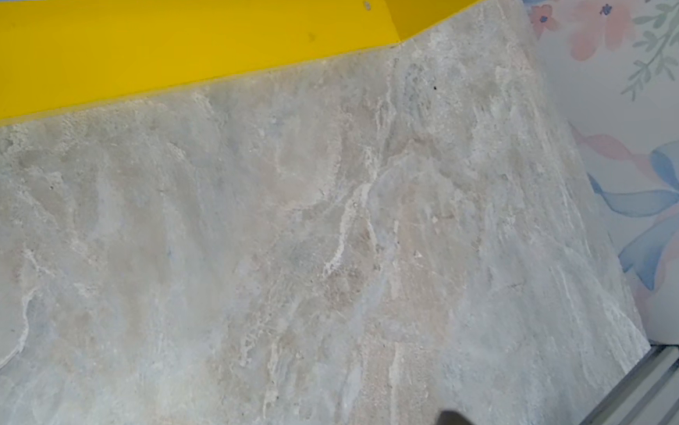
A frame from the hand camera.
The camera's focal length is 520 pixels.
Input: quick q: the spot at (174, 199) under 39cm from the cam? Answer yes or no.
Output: Yes
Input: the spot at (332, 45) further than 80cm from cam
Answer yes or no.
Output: No
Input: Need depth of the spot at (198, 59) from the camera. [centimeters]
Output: 32.3cm
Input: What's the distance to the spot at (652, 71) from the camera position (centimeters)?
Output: 77.0cm
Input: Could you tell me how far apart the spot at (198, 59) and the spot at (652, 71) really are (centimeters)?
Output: 63.8cm
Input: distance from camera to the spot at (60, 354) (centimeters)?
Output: 24.0cm
